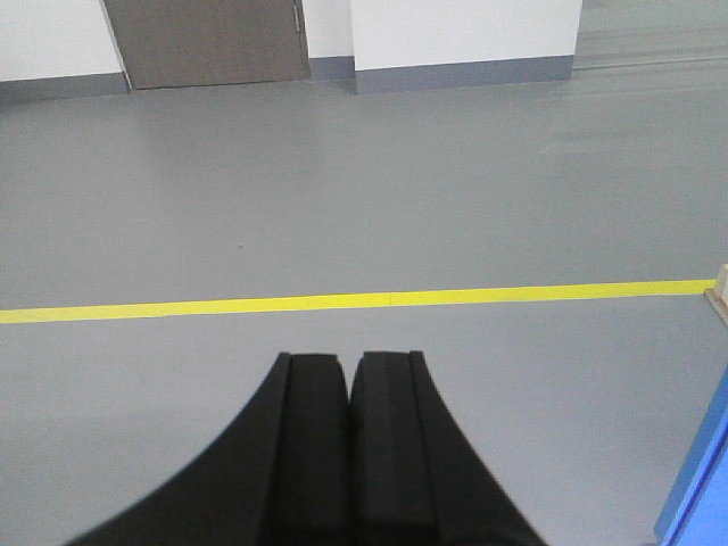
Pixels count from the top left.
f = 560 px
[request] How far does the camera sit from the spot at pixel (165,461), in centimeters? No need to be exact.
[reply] ~112 cm
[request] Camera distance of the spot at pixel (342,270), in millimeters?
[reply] ~1560 mm
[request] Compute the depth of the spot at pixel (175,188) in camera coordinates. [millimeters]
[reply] ~2035 mm
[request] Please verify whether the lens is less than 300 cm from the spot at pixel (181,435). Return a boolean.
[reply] True
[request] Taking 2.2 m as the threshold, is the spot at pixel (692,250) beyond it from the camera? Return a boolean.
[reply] False
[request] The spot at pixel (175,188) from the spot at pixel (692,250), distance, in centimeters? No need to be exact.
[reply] ~164 cm
